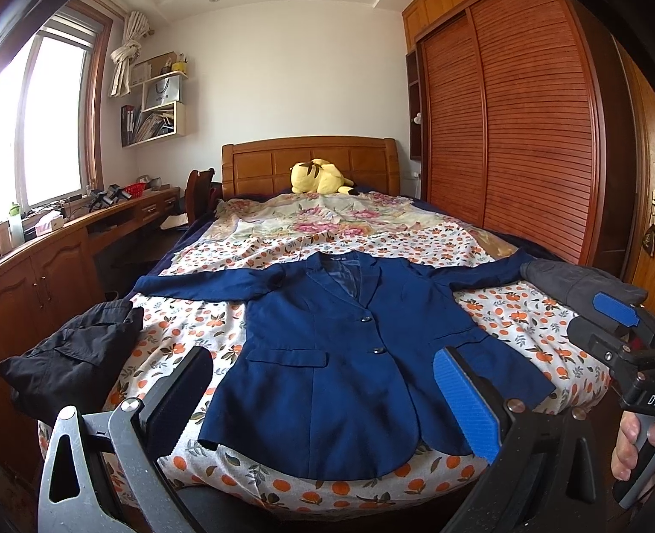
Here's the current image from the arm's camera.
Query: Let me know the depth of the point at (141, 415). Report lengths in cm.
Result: 5.8cm.
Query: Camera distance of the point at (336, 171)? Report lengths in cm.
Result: 175.2cm.
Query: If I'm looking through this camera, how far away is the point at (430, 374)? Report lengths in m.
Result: 0.353m.
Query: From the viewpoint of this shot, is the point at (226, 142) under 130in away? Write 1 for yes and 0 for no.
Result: 1
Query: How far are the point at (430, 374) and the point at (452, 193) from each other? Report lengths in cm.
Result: 147.7cm.
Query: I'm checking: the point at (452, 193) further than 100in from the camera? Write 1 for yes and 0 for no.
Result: 0
